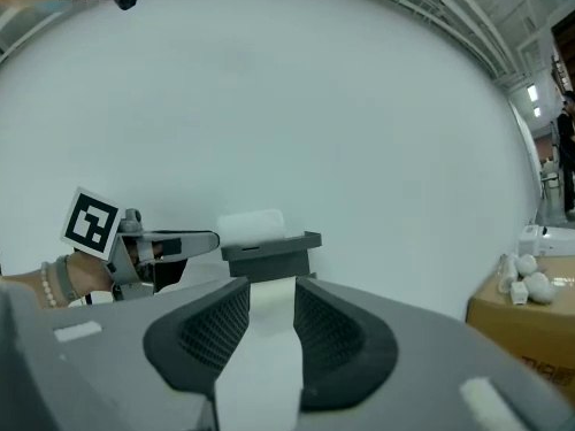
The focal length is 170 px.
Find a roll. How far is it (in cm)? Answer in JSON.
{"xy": [251, 224], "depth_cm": 27.1}
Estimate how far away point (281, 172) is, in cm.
38.9
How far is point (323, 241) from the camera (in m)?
0.380
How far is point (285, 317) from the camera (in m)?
0.337
